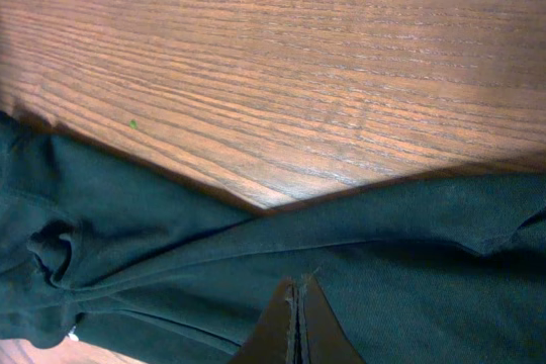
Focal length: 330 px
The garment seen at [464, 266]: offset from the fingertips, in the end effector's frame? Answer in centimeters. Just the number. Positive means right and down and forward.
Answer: 10.4, 6.4, 9.4
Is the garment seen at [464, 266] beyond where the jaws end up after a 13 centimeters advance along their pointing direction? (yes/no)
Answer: no
